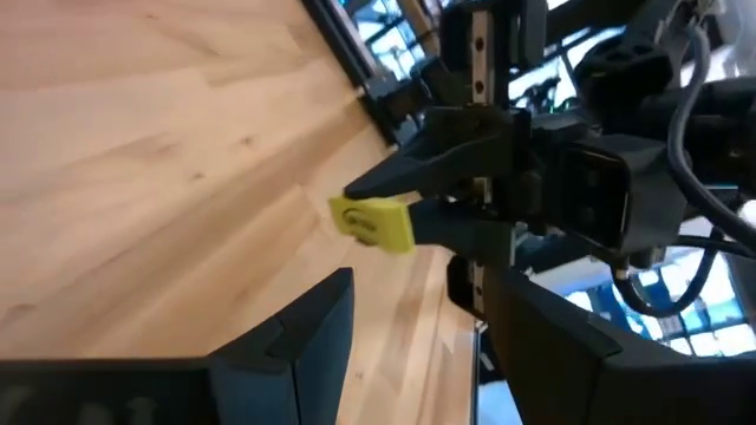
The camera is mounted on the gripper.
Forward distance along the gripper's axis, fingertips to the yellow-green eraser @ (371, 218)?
6.1cm
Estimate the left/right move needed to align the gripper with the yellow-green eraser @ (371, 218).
Left: 1.5cm
